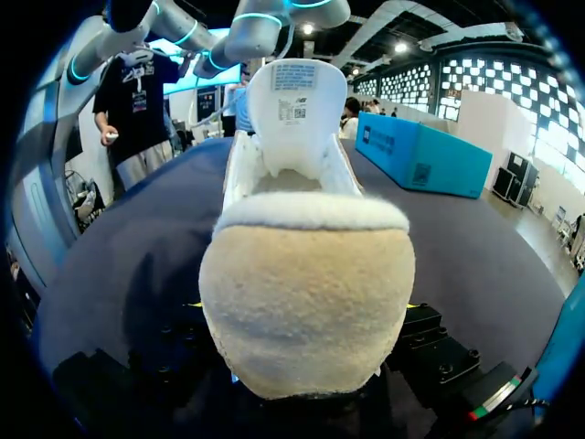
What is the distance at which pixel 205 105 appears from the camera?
3569mm

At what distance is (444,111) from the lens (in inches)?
145.70

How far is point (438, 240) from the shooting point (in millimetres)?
222

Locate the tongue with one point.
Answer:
[297, 101]

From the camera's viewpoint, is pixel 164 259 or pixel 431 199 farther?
pixel 431 199

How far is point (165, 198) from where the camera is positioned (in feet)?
0.93

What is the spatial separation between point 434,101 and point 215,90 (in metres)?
6.01

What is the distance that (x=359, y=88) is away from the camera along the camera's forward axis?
5.51 m

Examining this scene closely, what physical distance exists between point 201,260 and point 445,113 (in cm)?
631.2

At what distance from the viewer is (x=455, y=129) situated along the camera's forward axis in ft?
11.97

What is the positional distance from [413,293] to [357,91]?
7492mm

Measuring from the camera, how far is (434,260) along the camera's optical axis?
0.19 m

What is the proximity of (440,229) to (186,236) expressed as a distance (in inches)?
14.03

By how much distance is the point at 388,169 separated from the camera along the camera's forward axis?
0.41m

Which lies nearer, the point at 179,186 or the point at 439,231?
the point at 439,231

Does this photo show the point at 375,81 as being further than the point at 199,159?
Yes

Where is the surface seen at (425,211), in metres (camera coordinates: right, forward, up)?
(0.208, 0.287, 0.023)

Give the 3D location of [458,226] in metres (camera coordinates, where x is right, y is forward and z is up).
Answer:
(0.265, 0.255, -0.003)
